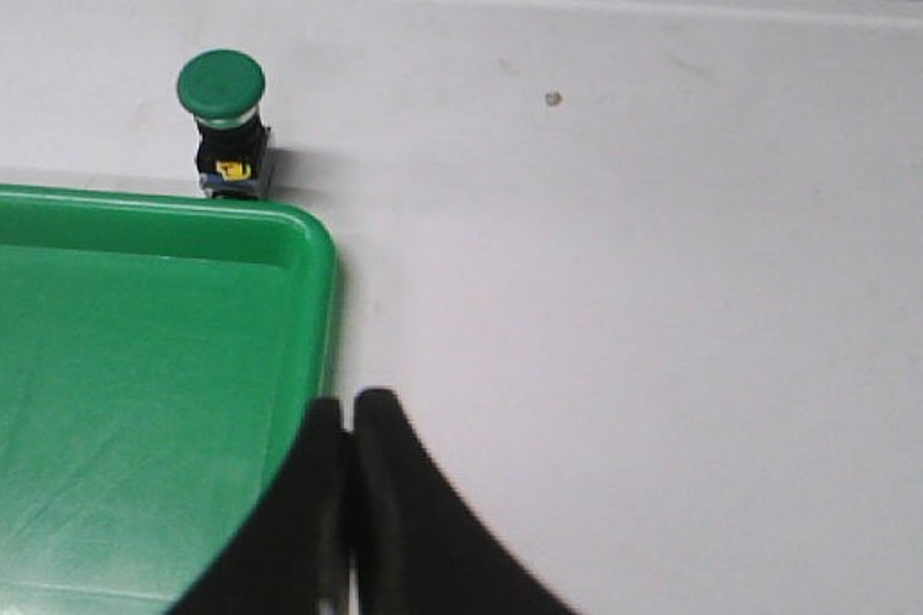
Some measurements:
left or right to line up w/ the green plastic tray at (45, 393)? Left
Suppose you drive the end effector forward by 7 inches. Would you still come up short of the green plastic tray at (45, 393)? Yes
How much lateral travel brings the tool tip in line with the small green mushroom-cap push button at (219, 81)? Left: 0.058 meters
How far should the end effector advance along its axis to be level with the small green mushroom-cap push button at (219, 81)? 0.276 meters
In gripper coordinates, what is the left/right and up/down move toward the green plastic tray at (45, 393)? Left: 0.134 meters, down: 0.134 meters
